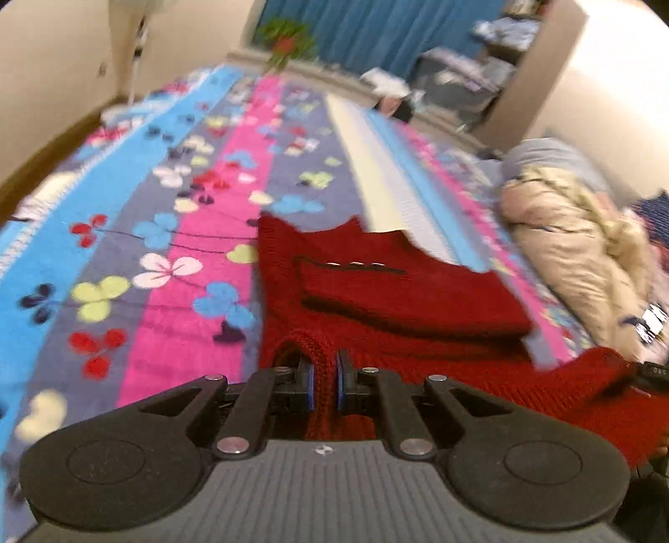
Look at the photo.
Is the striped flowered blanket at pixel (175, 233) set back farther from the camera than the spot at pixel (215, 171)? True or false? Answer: false
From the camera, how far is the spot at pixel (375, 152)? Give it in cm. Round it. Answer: 94 cm
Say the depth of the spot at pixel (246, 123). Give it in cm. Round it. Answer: 74 cm
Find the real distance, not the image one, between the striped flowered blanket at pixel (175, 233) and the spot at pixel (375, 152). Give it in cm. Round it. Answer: 75 cm
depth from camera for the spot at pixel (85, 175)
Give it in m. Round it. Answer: 0.38 m
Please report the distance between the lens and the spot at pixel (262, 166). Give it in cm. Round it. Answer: 60 cm
